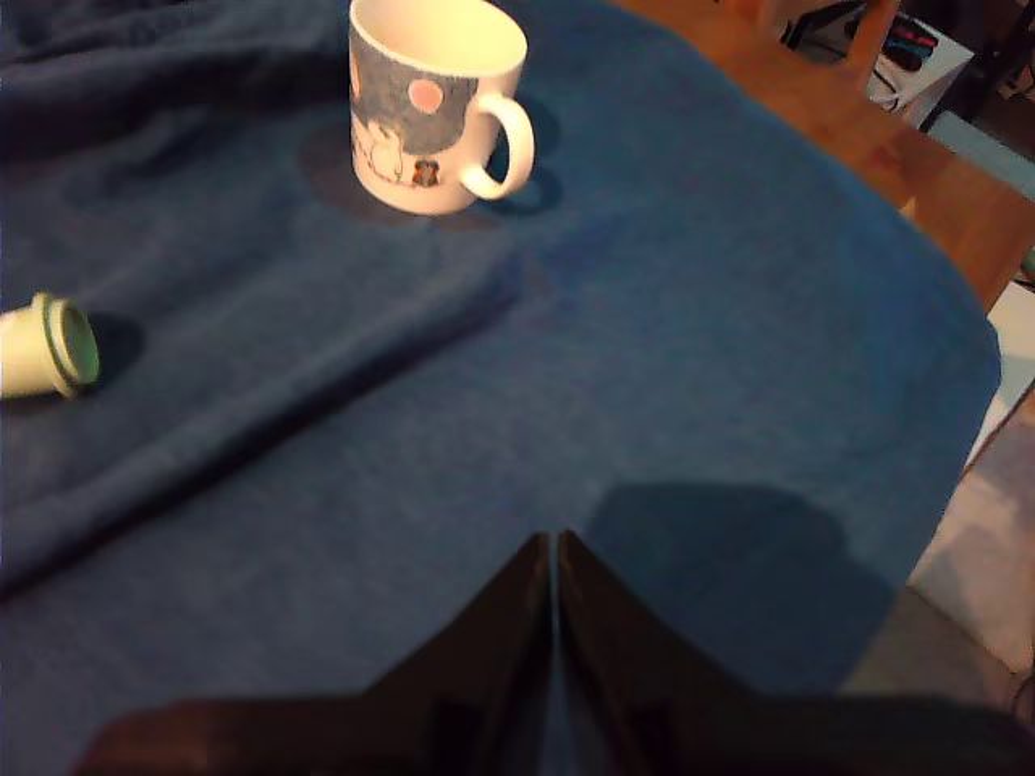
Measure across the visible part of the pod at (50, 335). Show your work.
Actual size ≈ 3.4 cm
Edge pixels: (50, 295), (50, 393)
Size in the image = 393 - 295 = 98 px
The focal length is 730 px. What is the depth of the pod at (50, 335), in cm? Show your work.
Distance from the camera = focal length * actual size / size in the image = 730 * 3.4 / 98 = 25.3 cm
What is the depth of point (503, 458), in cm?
29.1
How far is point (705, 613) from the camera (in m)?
0.269
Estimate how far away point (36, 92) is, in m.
0.296
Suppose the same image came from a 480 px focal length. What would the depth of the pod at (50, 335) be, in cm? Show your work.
Distance from the camera = focal length * actual size / size in the image = 480 * 3.4 / 98 = 16.7 cm
